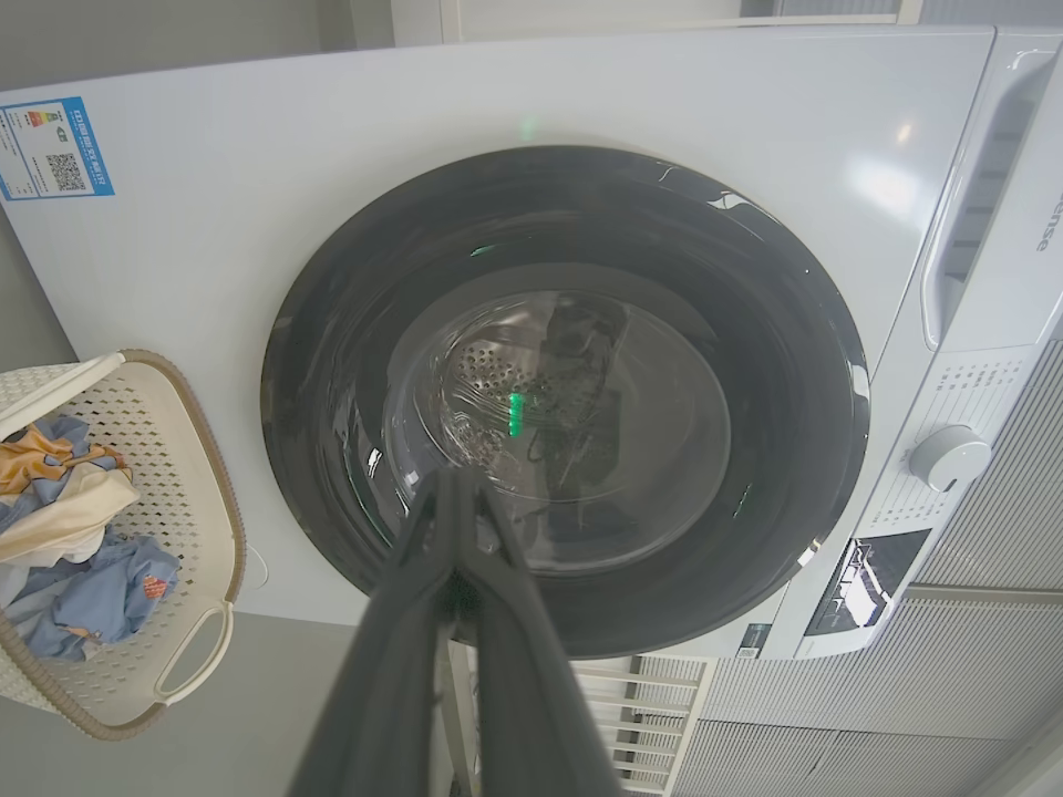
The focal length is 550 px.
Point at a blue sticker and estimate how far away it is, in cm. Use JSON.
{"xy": [34, 134], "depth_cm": 37.5}
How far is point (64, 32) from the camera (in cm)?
48.0
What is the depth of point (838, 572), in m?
0.49
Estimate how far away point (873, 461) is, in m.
0.42
